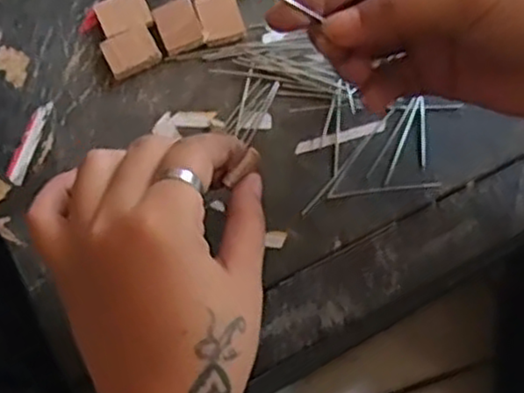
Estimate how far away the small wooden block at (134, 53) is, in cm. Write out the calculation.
Edges: (106, 63), (154, 39)
Physical span ≈ 2.6 cm
Span in pixels = √((154 - 106)² + (63 - 39)²) = 54 px
Focal length ≈ 700 px
Depth = focal length × physical span / span in pixels = 700 × 2.6 / 54 = 33.7 cm
